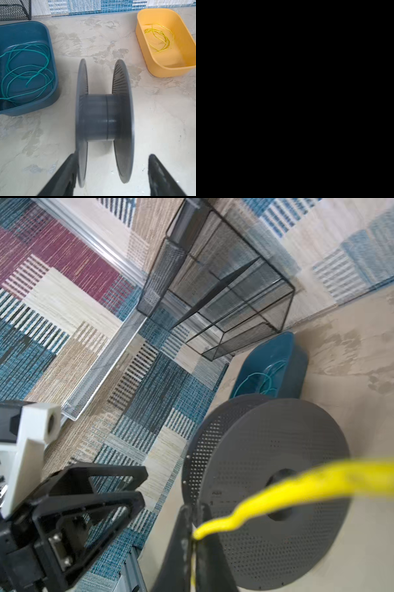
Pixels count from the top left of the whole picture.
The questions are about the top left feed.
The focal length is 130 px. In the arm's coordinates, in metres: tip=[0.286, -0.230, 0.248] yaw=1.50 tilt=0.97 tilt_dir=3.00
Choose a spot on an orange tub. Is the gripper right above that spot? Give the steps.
Orange tub: at (174, 71)
Where the gripper would land: (100, 164)
Gap right in the image ≈ 0.201 m
Gap up in the image ≈ 0.217 m
Image right, in the arm's axes = (cos(yaw), sin(yaw)) = (cos(1.50), sin(1.50)) = (0.071, 0.997)
Image up, in the arm's axes = (-sin(yaw), cos(yaw)) = (-0.997, 0.071)
Move = gap right · image right + gap up · image up = 0.201 · (0.071, 0.997) + 0.217 · (-0.997, 0.071) = (-0.202, 0.216) m
New position = tip + move = (0.286, -0.230) + (-0.202, 0.216) = (0.084, -0.014) m
Distance to move = √((-0.202)² + 0.216²) = 0.296 m
Lined up (within 0.02 m)? 0.296 ≥ 0.02, so no
